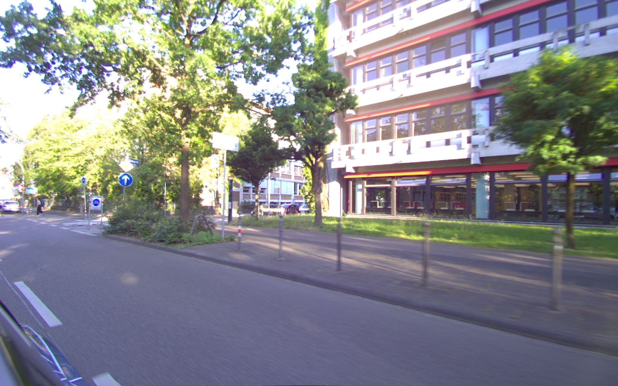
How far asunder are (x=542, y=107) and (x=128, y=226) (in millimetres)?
14979

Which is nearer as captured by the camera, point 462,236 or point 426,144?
point 462,236

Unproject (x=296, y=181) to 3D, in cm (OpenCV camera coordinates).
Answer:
(-158, -196, 6398)

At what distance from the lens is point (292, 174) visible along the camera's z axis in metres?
62.8

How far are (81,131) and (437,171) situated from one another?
39.0 metres

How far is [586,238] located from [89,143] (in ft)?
122

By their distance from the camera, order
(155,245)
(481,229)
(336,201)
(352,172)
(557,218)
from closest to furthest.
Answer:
(155,245)
(481,229)
(557,218)
(352,172)
(336,201)

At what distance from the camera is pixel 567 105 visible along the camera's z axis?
8.24m

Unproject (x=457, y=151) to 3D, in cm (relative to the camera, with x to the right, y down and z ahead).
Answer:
(880, -225, 1845)

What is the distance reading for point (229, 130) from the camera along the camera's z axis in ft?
54.1

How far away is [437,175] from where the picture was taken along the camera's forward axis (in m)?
20.5

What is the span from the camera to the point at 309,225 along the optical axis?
1513cm

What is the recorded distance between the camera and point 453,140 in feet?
64.4

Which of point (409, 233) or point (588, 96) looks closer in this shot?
point (588, 96)

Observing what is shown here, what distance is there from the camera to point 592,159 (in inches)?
345

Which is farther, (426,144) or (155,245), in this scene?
(426,144)

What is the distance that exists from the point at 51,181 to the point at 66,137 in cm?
513

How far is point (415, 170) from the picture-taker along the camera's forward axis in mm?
20823

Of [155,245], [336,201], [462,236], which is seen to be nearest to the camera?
[155,245]

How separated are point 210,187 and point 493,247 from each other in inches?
1229

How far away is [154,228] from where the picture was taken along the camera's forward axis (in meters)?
11.8

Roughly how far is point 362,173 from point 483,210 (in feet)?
26.8

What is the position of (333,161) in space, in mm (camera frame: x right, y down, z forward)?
(2217, -2212, 24304)
